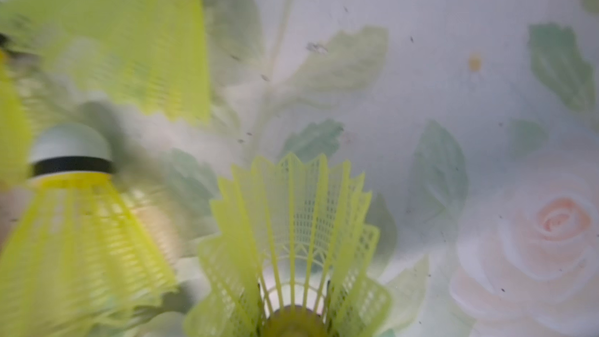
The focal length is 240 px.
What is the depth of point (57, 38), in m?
0.114
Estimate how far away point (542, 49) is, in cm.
12.3
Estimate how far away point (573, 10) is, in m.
0.122
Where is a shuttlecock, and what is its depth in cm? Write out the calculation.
Position in the image: (50, 287)
Edges: (8, 240), (162, 298)
Apparent size = √((162 - 8)² + (298 - 240)²) = 165 px
Physical size ≈ 7.9 cm
Distance from the camera = focal length × physical size / apparent size = 240 × 7.9 / 165 = 11.5 cm
